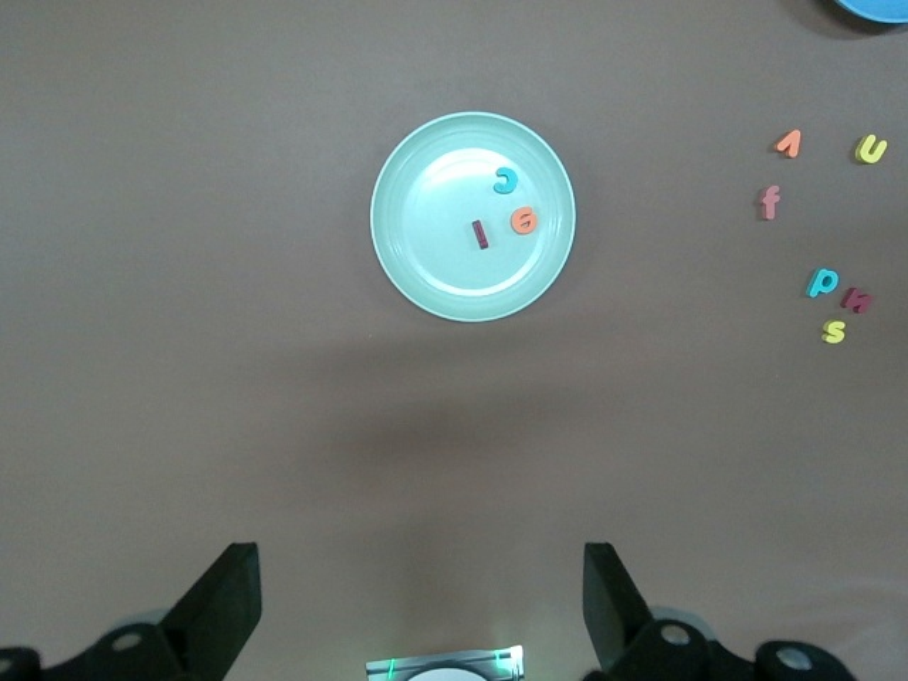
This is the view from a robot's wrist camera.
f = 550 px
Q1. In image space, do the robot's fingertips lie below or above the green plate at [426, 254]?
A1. below

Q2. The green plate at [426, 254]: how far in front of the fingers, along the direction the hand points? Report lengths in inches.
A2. 15.8 in

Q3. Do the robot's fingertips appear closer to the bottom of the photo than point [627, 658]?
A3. no

